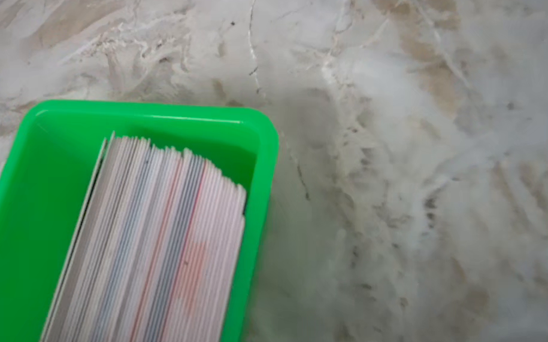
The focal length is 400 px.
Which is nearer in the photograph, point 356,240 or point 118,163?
point 118,163

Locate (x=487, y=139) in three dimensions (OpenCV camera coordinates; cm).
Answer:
(6.3, -0.9, 13.9)

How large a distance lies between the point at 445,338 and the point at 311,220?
1.87 inches

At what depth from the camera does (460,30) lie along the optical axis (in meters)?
0.154

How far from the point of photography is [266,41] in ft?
0.560

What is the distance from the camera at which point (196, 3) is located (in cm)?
18.8

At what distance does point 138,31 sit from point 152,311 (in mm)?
139

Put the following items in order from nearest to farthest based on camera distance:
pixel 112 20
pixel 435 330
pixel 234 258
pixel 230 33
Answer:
1. pixel 234 258
2. pixel 435 330
3. pixel 230 33
4. pixel 112 20

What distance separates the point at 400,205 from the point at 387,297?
0.027m

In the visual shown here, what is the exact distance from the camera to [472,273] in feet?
0.415

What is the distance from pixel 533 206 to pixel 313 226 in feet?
0.197

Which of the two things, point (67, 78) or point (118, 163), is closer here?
point (118, 163)

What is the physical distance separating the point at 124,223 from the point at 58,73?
0.127 metres

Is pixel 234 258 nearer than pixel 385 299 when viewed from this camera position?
Yes

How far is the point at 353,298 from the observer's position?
0.425 ft

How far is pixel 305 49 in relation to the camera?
0.542 ft

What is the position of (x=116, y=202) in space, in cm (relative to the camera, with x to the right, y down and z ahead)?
(-4.6, 0.9, 11.0)

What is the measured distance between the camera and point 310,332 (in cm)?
12.8

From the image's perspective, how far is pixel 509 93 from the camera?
0.143m

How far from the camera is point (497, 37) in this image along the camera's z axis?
0.494 feet

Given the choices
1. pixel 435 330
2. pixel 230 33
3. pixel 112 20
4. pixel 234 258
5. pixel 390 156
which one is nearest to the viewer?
pixel 234 258

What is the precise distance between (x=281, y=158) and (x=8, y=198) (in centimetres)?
9.8

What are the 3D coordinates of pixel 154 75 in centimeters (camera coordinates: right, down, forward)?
(-5.5, -4.1, 17.8)
